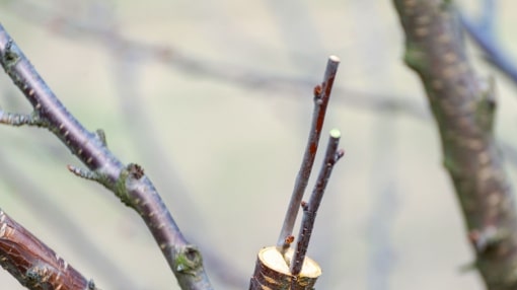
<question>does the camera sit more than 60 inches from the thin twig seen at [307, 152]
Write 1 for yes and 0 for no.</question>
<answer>0</answer>
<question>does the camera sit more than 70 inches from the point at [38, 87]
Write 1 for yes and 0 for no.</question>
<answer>0</answer>
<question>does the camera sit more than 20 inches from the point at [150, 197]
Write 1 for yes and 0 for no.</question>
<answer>1</answer>
